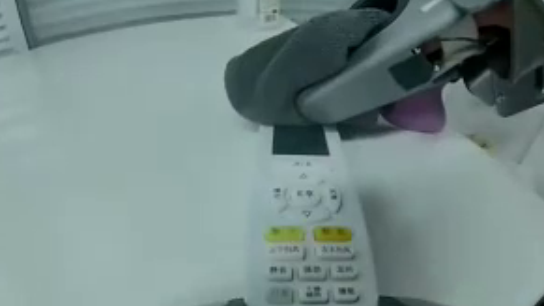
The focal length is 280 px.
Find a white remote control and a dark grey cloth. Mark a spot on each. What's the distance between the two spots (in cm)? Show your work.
White remote control: at (313, 280), depth ≈ 9.9 cm
Dark grey cloth: at (266, 79), depth ≈ 16.2 cm
Difference across the image ≈ 9.9 cm
Depth difference = 16.2 − 9.9 = 6.3 cm
Straight-line distance = √(difference across the image² + depth difference²) = √(9.9² + 6.3²) = 11.7 cm
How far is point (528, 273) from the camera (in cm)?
14.3
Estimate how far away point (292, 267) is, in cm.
10.2
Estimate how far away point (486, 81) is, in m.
0.166
